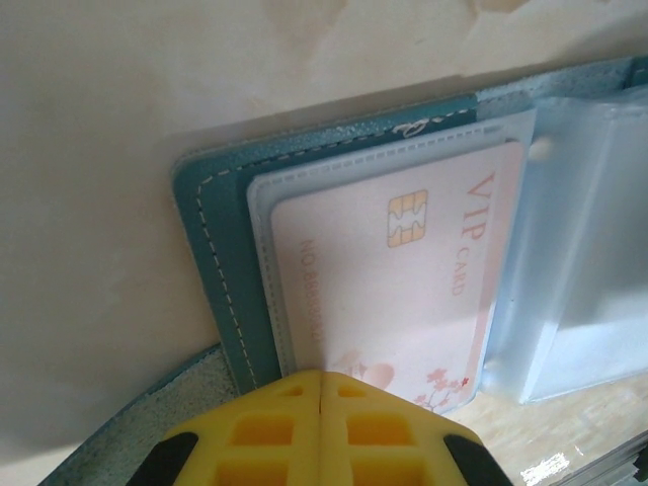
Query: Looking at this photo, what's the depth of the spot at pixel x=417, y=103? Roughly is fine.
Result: 75 millimeters.
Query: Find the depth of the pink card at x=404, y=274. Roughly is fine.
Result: 86 millimeters.
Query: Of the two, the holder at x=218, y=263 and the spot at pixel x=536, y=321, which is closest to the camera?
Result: The holder at x=218, y=263.
